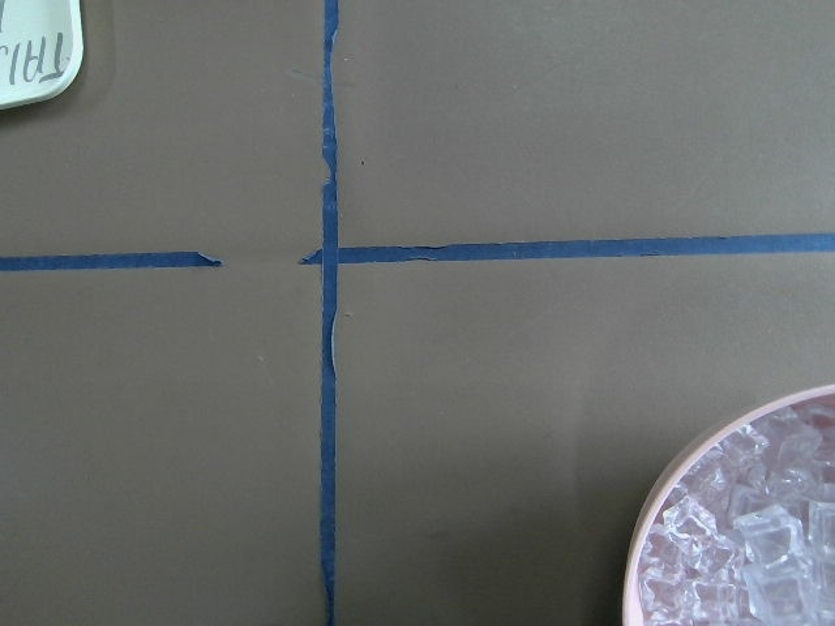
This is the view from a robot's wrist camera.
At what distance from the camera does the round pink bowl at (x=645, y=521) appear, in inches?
Approximately 9.9in

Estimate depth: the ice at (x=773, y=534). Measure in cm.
Approximately 28.3cm

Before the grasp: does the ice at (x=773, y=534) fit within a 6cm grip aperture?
Yes

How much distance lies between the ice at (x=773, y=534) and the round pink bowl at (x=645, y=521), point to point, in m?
Approximately 0.080m

